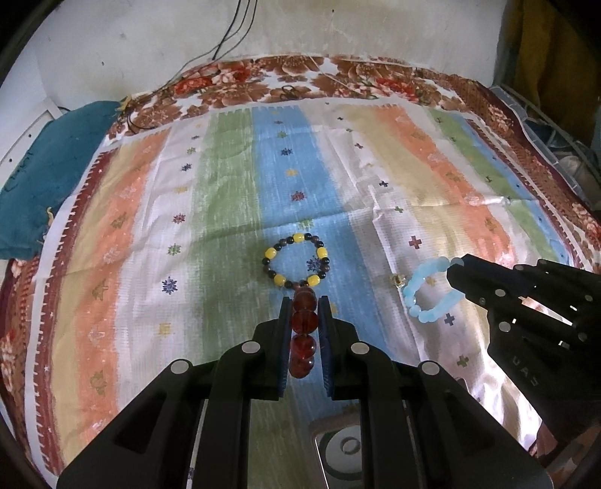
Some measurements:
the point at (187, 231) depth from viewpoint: 305mm.
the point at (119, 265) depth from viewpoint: 264mm.
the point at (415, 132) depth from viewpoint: 480mm.
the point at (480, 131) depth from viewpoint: 561mm.
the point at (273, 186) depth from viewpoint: 352mm.
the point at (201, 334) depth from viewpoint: 227mm.
